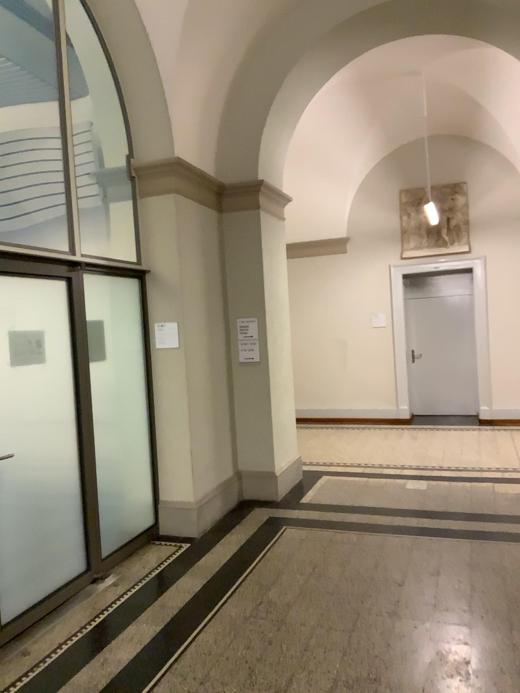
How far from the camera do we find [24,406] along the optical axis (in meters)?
3.43

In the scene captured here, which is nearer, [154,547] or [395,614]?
[395,614]

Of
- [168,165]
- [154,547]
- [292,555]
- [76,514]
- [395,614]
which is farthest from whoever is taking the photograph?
[168,165]

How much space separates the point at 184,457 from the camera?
4.66m

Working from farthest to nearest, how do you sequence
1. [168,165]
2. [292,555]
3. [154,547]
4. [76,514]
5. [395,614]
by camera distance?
1. [168,165]
2. [154,547]
3. [292,555]
4. [76,514]
5. [395,614]

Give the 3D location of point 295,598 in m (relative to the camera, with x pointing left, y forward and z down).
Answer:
(-0.22, 3.49, 1.57)

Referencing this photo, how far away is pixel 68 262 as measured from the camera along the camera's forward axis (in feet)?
12.5

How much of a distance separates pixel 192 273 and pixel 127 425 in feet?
4.45

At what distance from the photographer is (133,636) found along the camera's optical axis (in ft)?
10.4

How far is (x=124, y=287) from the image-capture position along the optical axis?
4.49 metres

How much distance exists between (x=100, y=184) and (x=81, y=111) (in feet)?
1.93

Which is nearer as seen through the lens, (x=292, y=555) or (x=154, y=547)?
(x=292, y=555)

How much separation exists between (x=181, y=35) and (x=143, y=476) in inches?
136

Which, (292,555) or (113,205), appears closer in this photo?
(292,555)

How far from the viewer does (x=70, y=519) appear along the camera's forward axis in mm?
3779

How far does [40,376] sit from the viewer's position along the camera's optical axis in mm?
3570

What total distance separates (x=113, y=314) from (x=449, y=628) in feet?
9.83

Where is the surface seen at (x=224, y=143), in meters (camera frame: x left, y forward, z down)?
(0.29, 4.91, -1.66)

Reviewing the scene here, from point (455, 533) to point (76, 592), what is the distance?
8.97 ft

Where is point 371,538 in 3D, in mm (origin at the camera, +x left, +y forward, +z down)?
(-842, 4340, 1500)

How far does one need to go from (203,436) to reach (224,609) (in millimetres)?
1653

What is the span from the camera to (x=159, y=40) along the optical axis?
437 centimetres

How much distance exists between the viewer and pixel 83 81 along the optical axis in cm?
461
